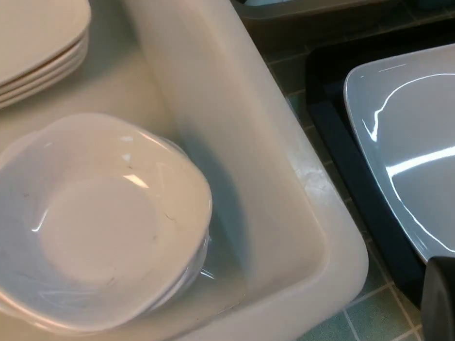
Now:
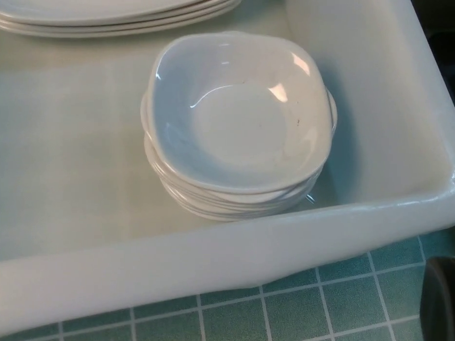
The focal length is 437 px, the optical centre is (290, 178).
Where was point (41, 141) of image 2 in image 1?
out of view
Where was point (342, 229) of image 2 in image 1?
out of view
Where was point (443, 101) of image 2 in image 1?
[310, 164]
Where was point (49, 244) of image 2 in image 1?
out of view
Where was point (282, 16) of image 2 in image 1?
[140, 64]
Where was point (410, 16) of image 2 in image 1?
[258, 69]
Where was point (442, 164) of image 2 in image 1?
[320, 240]
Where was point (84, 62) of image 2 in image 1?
out of view
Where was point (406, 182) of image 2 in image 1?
[293, 254]
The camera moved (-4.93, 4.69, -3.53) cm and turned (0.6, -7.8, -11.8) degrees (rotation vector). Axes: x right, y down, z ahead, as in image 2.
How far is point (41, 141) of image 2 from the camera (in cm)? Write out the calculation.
Same point in image 1: out of view, so can't triangulate
Depth ≈ 35.6 cm
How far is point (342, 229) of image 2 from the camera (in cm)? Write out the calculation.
Same point in image 1: out of view, so can't triangulate
Depth ≈ 22.2 cm
